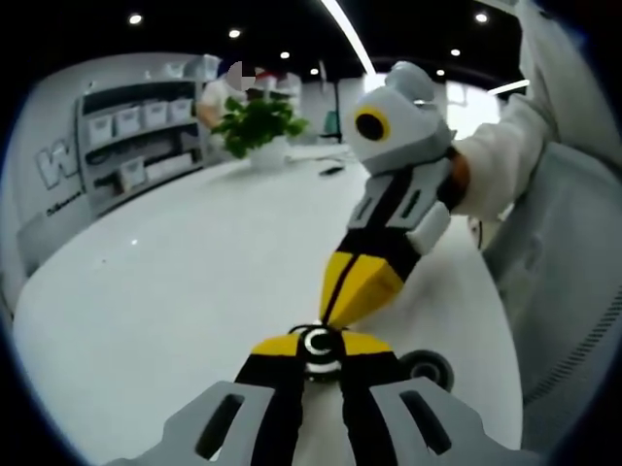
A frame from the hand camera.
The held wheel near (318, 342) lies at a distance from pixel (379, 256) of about 6.4 centimetres.
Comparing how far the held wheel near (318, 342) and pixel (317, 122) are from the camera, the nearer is the held wheel near (318, 342).
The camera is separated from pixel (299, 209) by 36.7 centimetres.
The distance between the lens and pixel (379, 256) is 11.7 centimetres.
